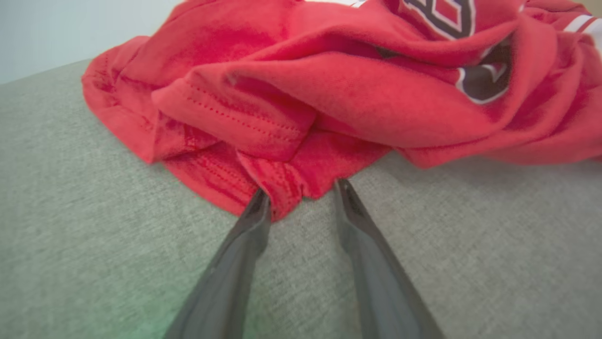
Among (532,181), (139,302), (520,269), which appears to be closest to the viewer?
(139,302)

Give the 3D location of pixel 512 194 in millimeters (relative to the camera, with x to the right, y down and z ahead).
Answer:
(105, 8, 108)

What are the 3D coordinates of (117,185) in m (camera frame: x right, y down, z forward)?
(-0.076, 0.003, 0.090)

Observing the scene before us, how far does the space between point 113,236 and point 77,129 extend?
0.233 feet

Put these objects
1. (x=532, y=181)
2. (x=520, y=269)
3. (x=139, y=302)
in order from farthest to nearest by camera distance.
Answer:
(x=532, y=181)
(x=520, y=269)
(x=139, y=302)

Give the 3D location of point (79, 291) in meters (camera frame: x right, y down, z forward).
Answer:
(-0.072, 0.036, 0.069)

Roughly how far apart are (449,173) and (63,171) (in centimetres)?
17.8

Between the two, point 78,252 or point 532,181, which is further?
point 532,181

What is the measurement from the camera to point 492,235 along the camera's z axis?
96 mm

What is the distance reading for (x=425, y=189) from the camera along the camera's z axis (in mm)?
102

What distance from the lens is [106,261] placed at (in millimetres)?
74

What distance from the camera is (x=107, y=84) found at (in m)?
0.129

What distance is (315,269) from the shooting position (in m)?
0.081

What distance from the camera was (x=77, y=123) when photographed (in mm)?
111

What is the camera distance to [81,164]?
0.096 meters

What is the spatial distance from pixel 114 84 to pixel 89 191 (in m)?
0.078

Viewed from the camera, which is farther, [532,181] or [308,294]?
[532,181]

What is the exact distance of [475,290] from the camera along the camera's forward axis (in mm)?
83

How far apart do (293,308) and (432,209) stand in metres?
0.071

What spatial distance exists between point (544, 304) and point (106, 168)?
0.190 m

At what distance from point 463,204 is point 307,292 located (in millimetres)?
82

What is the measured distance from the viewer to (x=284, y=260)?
0.080 m

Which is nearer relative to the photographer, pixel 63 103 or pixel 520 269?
pixel 520 269
